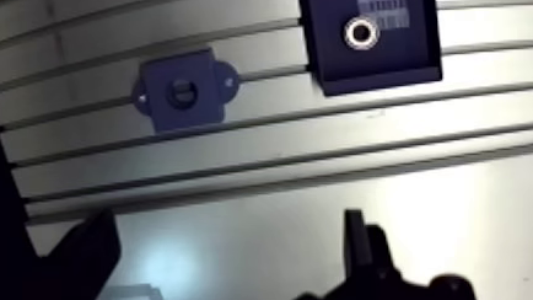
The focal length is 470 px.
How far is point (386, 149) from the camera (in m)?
0.530
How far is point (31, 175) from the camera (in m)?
0.517
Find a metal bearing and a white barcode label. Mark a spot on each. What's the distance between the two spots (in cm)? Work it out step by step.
Metal bearing: pixel (361, 32), depth ≈ 46.7 cm
White barcode label: pixel (383, 7), depth ≈ 45.9 cm
Gap across the image ≈ 3.4 cm
Depth gap = 46.7 - 45.9 = 0.8 cm
Straight-line distance = √(gap across the image² + depth gap²) = √(3.4² + 0.8²) = 3.5 cm
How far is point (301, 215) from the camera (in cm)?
54.1
